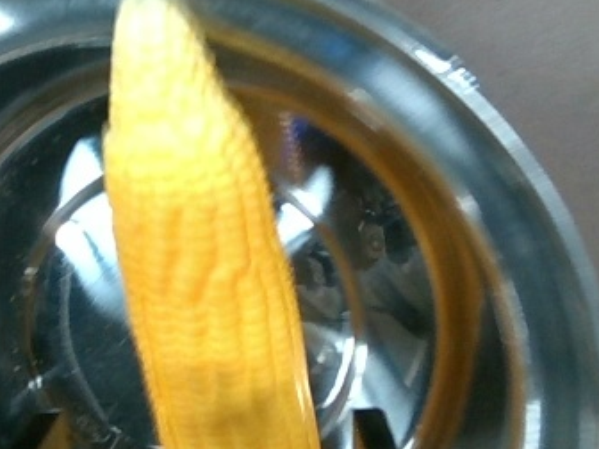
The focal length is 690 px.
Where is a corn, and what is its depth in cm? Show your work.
Location: (205, 271)
Edges: (126, 293), (286, 259)
Size in pixels = sqrt((286 - 126)**2 + (293 - 259)**2) = 164 px
Physical size ~ 4.4 cm
Distance = focal length * physical size / size in pixels = 690 * 4.4 / 164 = 18.5 cm
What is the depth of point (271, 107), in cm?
21.0
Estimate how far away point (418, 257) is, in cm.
22.1
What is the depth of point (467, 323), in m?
0.205
